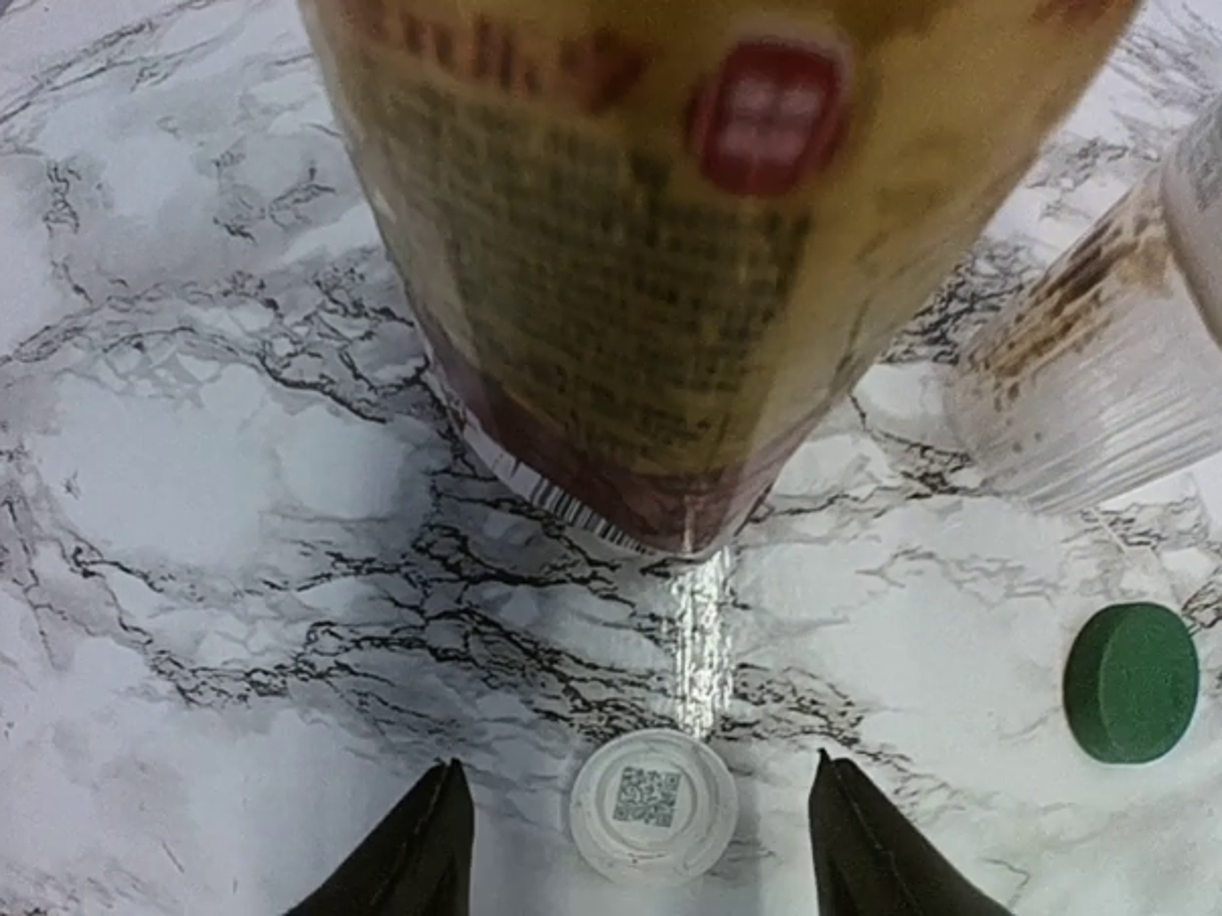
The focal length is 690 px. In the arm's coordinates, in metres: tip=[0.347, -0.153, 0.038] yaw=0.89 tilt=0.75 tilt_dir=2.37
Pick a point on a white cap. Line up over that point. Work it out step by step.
White cap: at (655, 799)
Where the gripper would land: (628, 766)
Offset right in the picture ~ 0.006 m
Offset up in the picture ~ -0.007 m
Picture right, in the arm's axes = (cos(yaw), sin(yaw)) = (cos(0.89), sin(0.89)) = (0.629, 0.777)
Picture up, in the arm's axes = (-sin(yaw), cos(yaw)) = (-0.777, 0.629)
Move = offset right * picture right + offset up * picture up = 0.006 * (0.629, 0.777) + (-0.007) * (-0.777, 0.629) = (0.009, 0.000) m
New position = tip + move = (0.347, -0.153) + (0.009, 0.000) = (0.356, -0.153) m
Distance to move = sqrt(0.009**2 + 0.000**2) = 0.009 m
Lined up to begin with (within 0.02 m)? 0.009 < 0.02, so yes
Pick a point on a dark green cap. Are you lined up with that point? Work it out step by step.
Dark green cap: at (1133, 663)
Where the gripper would land: (628, 766)
Offset right in the picture ~ 0.118 m
Offset up in the picture ~ 0.010 m
Picture right, in the arm's axes = (cos(yaw), sin(yaw)) = (cos(0.89), sin(0.89)) = (0.629, 0.777)
Picture up, in the arm's axes = (-sin(yaw), cos(yaw)) = (-0.777, 0.629)
Move = offset right * picture right + offset up * picture up = 0.118 * (0.629, 0.777) + 0.010 * (-0.777, 0.629) = (0.066, 0.098) m
New position = tip + move = (0.347, -0.153) + (0.066, 0.098) = (0.413, -0.055) m
Distance to move = sqrt(0.066**2 + 0.098**2) = 0.118 m
Lined up (within 0.02 m)? 0.118 >= 0.02, so no
